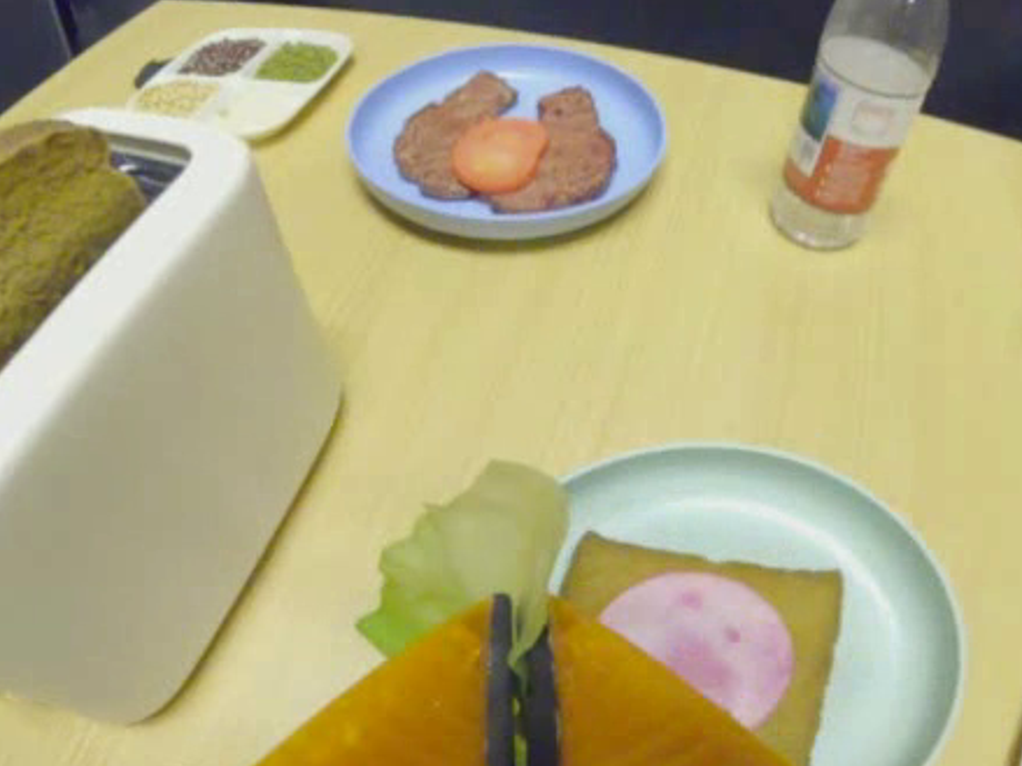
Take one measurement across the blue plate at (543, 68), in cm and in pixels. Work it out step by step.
True span ≈ 20.5 cm
Opposite edges: (348, 142), (664, 142)
Span in the image = 664 − 348 = 316 px
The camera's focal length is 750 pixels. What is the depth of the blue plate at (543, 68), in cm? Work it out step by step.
Depth = focal length × true span / span in the image = 750 × 20.5 / 316 = 48.7 cm
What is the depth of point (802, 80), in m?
0.69
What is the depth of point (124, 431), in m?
0.19
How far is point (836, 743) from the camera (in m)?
0.21
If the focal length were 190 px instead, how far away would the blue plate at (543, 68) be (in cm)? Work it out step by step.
Depth = focal length × true span / span in the image = 190 × 20.5 / 316 = 12.3 cm
